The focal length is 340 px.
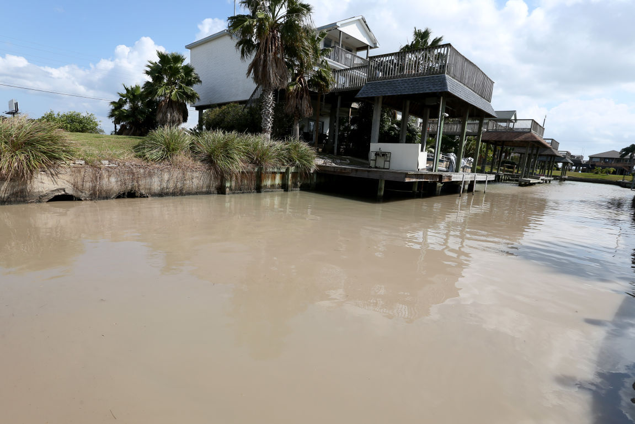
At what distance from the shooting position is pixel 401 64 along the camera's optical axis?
1316 centimetres

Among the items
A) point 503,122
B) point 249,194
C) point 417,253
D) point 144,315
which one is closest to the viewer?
point 144,315

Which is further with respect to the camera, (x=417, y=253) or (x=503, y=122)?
(x=503, y=122)

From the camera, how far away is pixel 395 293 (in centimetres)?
399

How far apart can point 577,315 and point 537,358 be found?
1281 millimetres

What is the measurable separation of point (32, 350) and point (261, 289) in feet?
6.61

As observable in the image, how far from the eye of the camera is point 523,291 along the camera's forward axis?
4219 millimetres

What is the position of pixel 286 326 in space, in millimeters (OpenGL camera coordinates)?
(-291, -1056, -3109)

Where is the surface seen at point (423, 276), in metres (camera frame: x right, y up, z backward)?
(1.45, -0.88, -4.57)

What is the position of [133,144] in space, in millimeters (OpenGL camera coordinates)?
(-6882, 2514, -12555)

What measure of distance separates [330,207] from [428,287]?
590 cm

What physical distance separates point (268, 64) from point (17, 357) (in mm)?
12521

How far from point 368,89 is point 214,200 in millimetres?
7835

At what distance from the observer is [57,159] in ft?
26.6

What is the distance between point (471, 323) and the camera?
11.0 feet

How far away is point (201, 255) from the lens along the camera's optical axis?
4926mm

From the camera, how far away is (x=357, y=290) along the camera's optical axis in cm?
399

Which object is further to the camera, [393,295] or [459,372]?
[393,295]

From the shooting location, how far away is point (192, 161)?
421 inches

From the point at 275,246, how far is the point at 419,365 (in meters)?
3.37

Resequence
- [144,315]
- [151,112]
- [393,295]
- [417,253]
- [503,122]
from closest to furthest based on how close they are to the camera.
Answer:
[144,315]
[393,295]
[417,253]
[151,112]
[503,122]

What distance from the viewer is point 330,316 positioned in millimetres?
3342
